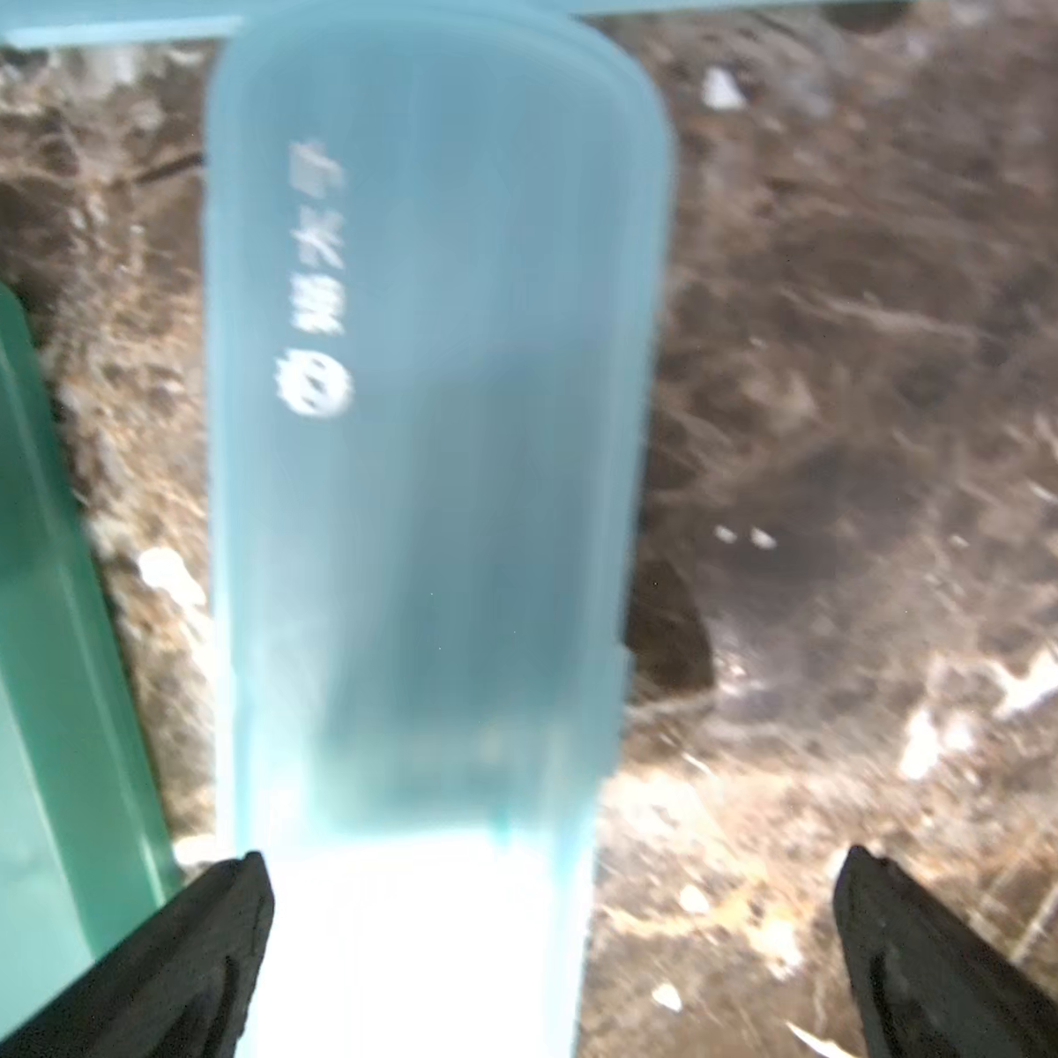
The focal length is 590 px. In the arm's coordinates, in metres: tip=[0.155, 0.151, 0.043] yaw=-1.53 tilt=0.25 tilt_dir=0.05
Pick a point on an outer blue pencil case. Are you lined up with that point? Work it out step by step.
Outer blue pencil case: at (439, 152)
Going straight down, the gripper lands at: (549, 741)
Offset right in the picture ~ -0.021 m
Offset up in the picture ~ 0.112 m
Picture right, in the arm's axes = (cos(yaw), sin(yaw)) = (cos(-1.53), sin(-1.53)) = (0.041, -0.999)
Picture up, in the arm's axes = (-sin(yaw), cos(yaw)) = (0.999, 0.041)
Move = offset right * picture right + offset up * picture up = -0.021 * (0.041, -0.999) + 0.112 * (0.999, 0.041) = (0.111, 0.026) m
New position = tip + move = (0.155, 0.151) + (0.111, 0.026) = (0.266, 0.177) m
Length of the move = sqrt(0.111**2 + 0.026**2) = 0.114 m
Lined up (within 0.02 m)? 0.114 >= 0.02, so no
